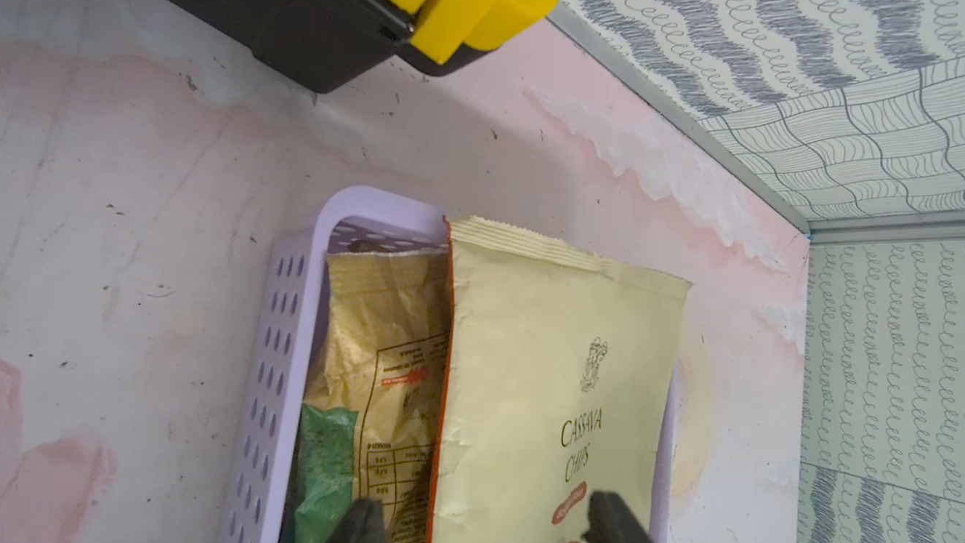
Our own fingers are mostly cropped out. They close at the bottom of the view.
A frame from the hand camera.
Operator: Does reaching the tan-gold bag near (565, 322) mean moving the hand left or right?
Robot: Right
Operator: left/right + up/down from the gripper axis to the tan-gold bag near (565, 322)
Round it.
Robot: Right by 4 centimetres, down by 5 centimetres
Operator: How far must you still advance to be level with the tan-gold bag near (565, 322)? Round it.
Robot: Around 13 centimetres
